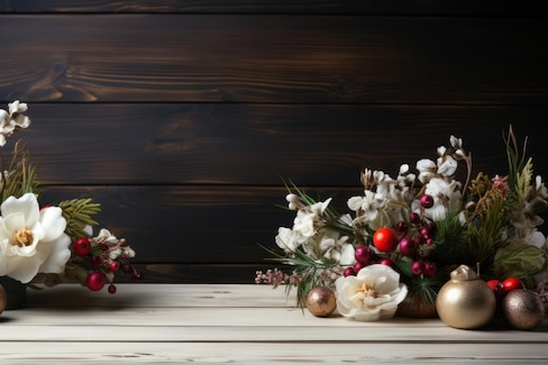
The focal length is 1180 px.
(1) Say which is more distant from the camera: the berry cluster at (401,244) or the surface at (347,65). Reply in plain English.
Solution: The surface at (347,65) lies farther out.
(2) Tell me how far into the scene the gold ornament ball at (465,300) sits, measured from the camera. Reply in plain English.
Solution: 130 centimetres from the camera.
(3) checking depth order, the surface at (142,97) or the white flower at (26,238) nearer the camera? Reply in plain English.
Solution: The white flower at (26,238) is closest.
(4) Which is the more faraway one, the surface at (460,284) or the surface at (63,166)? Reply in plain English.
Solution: It would be the surface at (63,166).
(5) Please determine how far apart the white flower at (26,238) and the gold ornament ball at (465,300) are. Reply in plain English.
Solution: They're about 50 centimetres apart.
